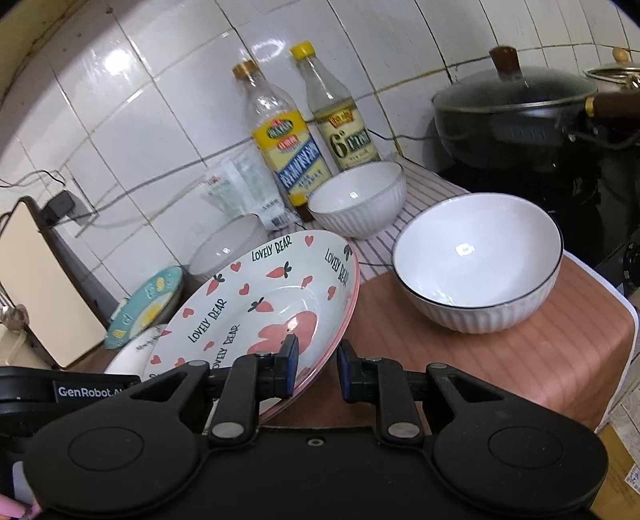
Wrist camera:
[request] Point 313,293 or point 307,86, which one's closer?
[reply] Point 313,293, I think.
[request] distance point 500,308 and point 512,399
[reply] They're about 8.8 centimetres apart.
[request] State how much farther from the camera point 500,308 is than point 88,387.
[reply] Around 3.7 centimetres, I think.
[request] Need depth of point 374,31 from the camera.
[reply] 35.8 centimetres or so.
